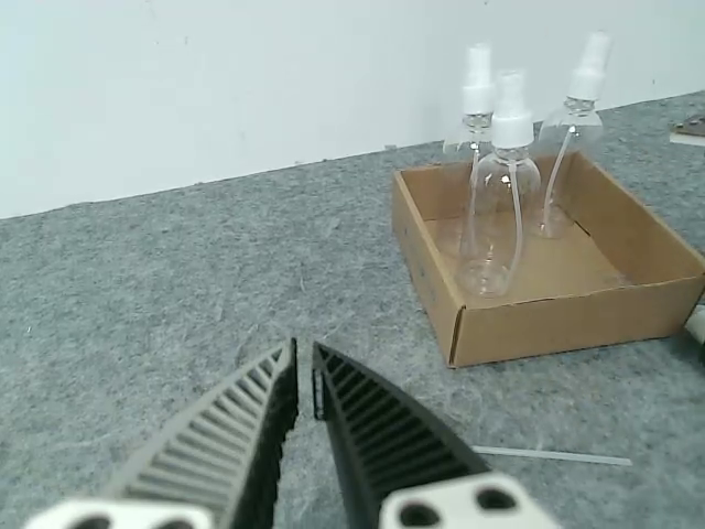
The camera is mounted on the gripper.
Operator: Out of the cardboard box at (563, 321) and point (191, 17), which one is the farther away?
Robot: point (191, 17)
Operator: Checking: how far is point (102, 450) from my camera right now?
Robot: approximately 10.8 in
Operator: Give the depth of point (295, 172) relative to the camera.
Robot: approximately 19.8 in
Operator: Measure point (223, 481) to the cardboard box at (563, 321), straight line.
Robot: approximately 10.0 in
